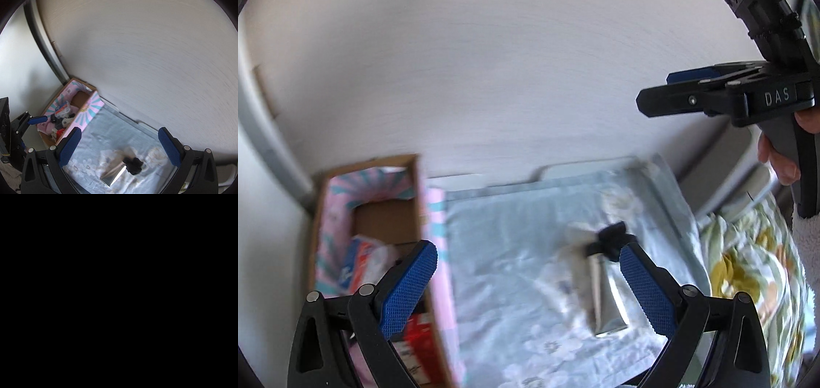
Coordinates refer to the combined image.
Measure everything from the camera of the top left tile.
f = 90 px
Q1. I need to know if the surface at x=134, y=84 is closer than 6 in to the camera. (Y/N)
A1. N

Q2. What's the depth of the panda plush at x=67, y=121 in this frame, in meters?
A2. 0.341 m

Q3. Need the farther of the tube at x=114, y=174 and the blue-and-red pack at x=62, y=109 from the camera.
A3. the blue-and-red pack

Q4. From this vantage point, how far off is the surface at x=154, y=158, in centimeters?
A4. 31.1 cm

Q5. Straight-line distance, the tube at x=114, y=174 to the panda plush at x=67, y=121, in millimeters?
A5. 299 mm

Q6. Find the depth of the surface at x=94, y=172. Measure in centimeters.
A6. 29.1 cm

